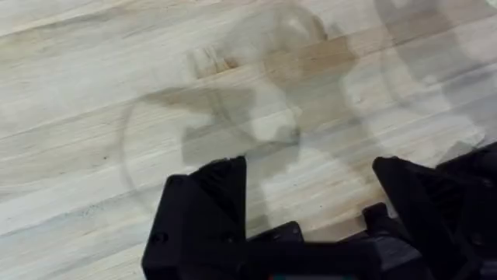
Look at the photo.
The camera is forty-eight centimetres above the table.
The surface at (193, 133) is zero centimetres above the table.
